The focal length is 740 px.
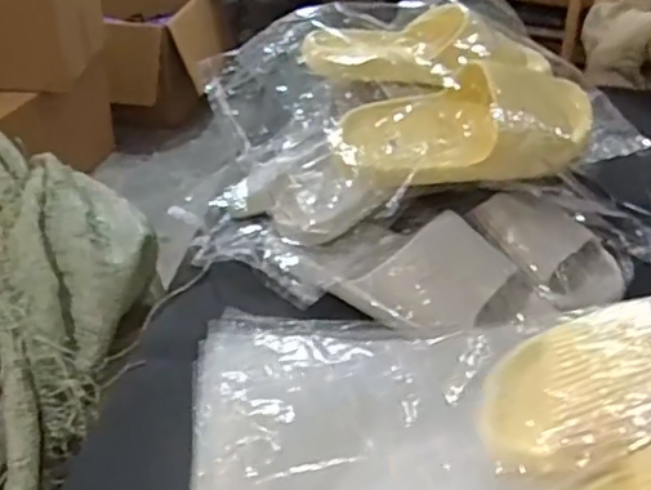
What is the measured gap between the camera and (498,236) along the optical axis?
27.16 inches

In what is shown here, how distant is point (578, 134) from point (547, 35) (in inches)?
87.56

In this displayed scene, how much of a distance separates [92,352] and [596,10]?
3.188 ft

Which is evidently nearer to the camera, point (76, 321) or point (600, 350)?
point (600, 350)

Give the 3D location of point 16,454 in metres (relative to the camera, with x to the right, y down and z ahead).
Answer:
(-0.222, 0.150, 0.531)

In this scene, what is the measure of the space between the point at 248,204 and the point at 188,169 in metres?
1.777

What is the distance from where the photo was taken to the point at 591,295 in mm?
674

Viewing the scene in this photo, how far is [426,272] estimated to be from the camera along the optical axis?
2.115ft

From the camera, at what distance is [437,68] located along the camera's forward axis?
692 millimetres

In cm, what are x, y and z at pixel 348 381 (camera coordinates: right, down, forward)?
(1.6, 9.5, 51.9)

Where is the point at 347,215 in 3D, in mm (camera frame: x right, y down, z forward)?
(20, -26, 673)

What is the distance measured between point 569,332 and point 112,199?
1.626ft

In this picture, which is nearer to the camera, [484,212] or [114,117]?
[484,212]

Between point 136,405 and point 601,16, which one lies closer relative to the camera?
point 136,405

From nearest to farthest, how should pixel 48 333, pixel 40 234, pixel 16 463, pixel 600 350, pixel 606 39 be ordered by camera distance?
pixel 600 350
pixel 16 463
pixel 48 333
pixel 40 234
pixel 606 39

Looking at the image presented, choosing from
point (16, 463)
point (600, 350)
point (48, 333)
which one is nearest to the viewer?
point (600, 350)

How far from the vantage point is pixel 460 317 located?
0.639 metres

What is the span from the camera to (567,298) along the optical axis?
2.171ft

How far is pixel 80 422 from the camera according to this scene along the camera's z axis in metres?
0.584

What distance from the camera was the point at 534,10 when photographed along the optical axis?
8.847 ft

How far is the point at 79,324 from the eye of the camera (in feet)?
2.142

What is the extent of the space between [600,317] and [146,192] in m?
2.135

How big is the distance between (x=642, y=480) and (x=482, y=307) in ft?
0.742
